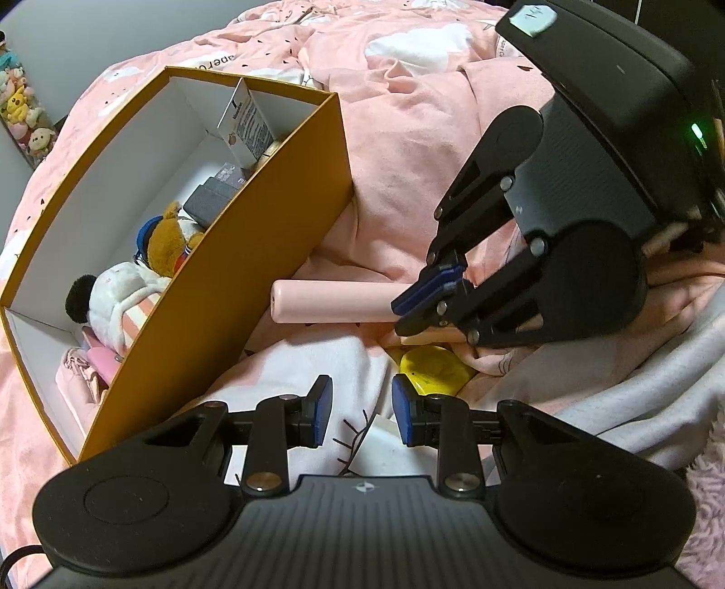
How far away does the box at [236, 290] sit from the point where this was shot? around 21.6 centimeters
How far away does the plush toys at [136, 281] sit from the point where this was shot? around 21.0 centimeters
How far away does the printed packet at [245, 125] sit from the point where this was shot? around 22.8 centimeters
How far away does the bedspread at [408, 150] sit from the point where this was shot? around 26.5 centimeters
How far away does the pink tube at [335, 301] sit from the point where this was shot? around 21.9 centimeters
